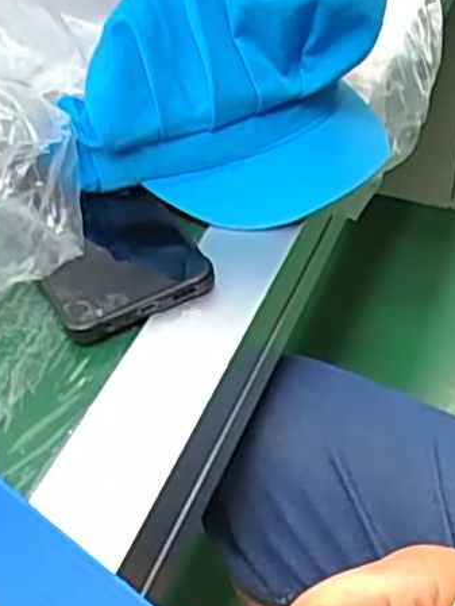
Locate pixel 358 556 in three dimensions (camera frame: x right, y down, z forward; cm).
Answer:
(7.6, 14.7, 46.6)

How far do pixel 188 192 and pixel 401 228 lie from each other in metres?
0.962

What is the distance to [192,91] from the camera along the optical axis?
0.427 m

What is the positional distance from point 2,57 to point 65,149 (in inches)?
6.06

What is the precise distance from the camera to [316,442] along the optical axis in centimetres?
48.0

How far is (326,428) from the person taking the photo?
48.4 cm

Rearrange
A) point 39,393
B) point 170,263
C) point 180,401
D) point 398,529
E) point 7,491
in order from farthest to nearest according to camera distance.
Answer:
point 180,401, point 170,263, point 398,529, point 39,393, point 7,491

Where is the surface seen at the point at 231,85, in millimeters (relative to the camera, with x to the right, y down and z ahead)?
(3, -111, 423)

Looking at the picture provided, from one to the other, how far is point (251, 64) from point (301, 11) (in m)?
0.036

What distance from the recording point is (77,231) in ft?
1.308

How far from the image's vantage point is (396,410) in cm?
49.6

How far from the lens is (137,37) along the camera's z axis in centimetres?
41.3

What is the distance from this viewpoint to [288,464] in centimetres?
48.3

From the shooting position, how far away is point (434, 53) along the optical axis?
22.38 inches

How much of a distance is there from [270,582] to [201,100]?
0.291 metres

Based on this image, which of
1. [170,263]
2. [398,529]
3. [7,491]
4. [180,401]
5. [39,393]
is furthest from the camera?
[180,401]

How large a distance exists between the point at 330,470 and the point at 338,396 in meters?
0.050

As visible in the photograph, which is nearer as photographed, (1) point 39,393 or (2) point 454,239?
(1) point 39,393

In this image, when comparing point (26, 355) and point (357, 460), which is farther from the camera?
point (357, 460)

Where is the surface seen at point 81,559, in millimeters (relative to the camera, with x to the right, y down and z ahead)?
(-56, 99, 320)

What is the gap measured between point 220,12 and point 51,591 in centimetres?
27.9

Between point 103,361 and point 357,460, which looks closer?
point 103,361

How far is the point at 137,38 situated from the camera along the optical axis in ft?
1.357
